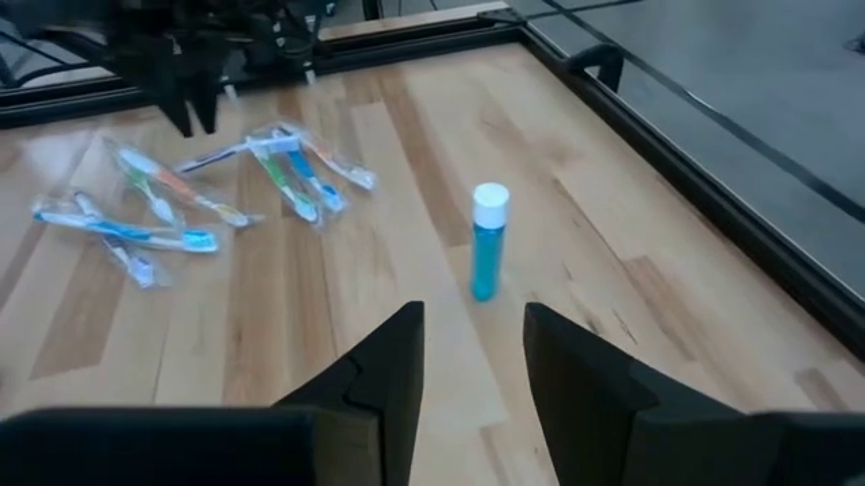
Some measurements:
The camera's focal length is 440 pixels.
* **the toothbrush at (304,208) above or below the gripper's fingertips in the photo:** above
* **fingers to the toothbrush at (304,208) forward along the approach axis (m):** 0.30
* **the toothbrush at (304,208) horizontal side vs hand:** left
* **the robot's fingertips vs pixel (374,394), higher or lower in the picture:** higher
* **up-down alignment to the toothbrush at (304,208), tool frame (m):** down: 0.06
